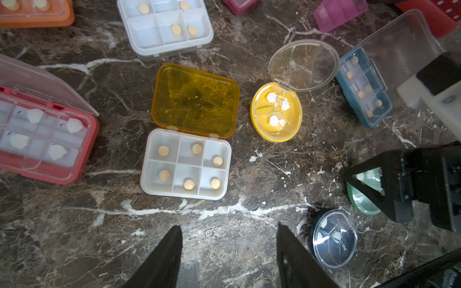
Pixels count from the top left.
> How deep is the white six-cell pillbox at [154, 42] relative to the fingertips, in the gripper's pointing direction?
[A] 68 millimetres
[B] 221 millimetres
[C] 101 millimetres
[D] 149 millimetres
D
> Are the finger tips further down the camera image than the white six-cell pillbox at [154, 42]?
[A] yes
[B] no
A
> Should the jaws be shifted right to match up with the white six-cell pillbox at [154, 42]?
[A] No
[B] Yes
A
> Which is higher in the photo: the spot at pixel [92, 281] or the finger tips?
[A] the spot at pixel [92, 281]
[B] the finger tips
B
